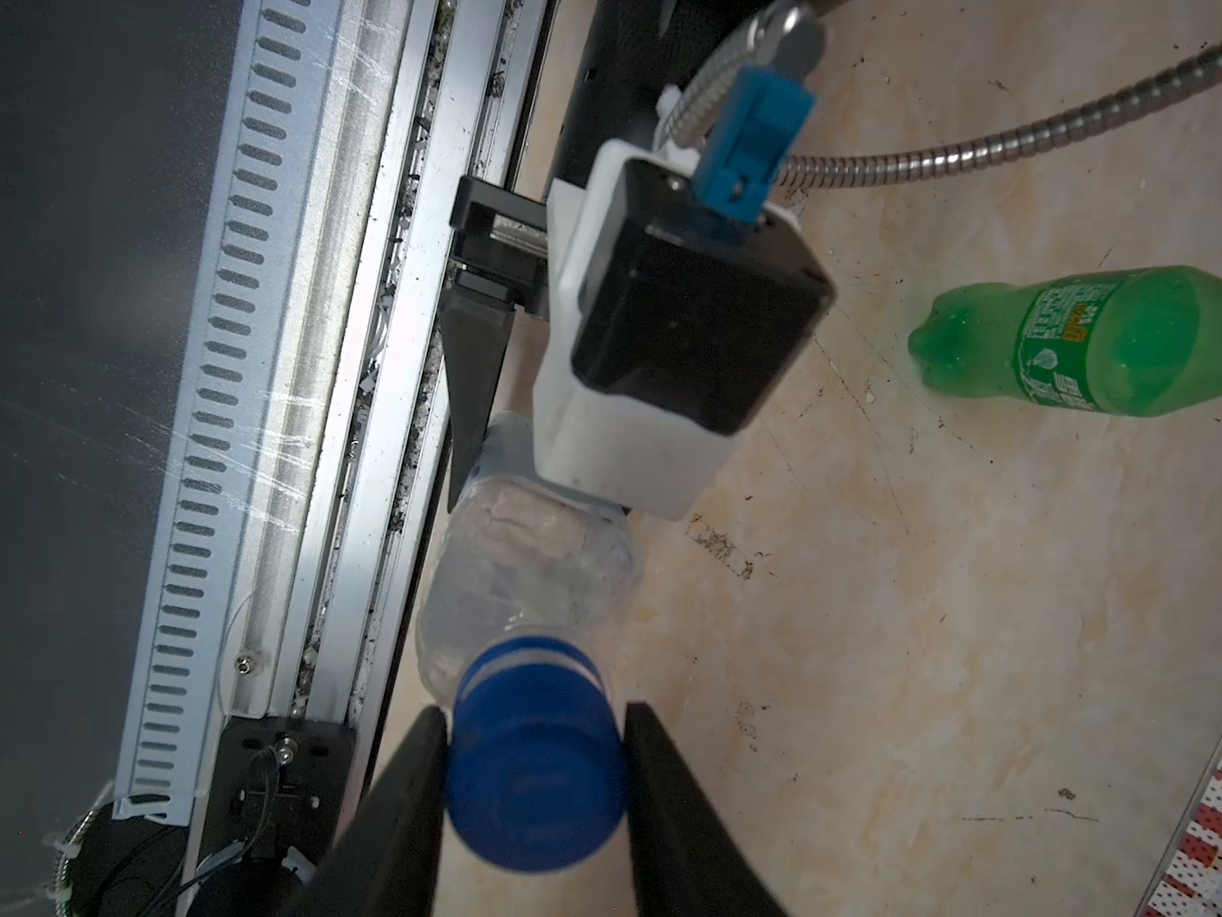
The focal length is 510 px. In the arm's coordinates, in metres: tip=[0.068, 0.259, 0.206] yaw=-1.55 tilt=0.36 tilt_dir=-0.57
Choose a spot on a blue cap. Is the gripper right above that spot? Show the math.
Blue cap: pixel (532, 781)
Going straight down, the gripper lands at: (539, 743)
Offset right in the picture ≈ -0.004 m
Offset up in the picture ≈ 0.002 m
Picture right, in the arm's axes = (cos(yaw), sin(yaw)) = (cos(-1.55), sin(-1.55)) = (0.021, -1.000)
Picture up, in the arm's axes = (-sin(yaw), cos(yaw)) = (1.000, 0.021)
Move = offset right · picture right + offset up · picture up = -0.004 · (0.021, -1.000) + 0.002 · (1.000, 0.021) = (0.002, 0.004) m
Goal = tip + move = (0.068, 0.259) + (0.002, 0.004) = (0.070, 0.263) m
Length of the move = √(0.002² + 0.004²) = 0.004 m
Lined up (within 0.02 m)? 0.004 < 0.02, so yes
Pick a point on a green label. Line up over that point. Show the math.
Green label: pixel (1059, 349)
Going straight down, the gripper lands at: (539, 743)
Offset right in the picture ≈ 0.270 m
Offset up in the picture ≈ 0.071 m
Picture right, in the arm's axes = (cos(yaw), sin(yaw)) = (cos(-1.55), sin(-1.55)) = (0.021, -1.000)
Picture up, in the arm's axes = (-sin(yaw), cos(yaw)) = (1.000, 0.021)
Move = offset right · picture right + offset up · picture up = 0.270 · (0.021, -1.000) + 0.071 · (1.000, 0.021) = (0.077, -0.269) m
Goal = tip + move = (0.068, 0.259) + (0.077, -0.269) = (0.145, -0.010) m
Length of the move = √(0.077² + (-0.269)²) = 0.280 m
Lined up to begin with (within 0.02 m)? 0.280 ≥ 0.02, so no
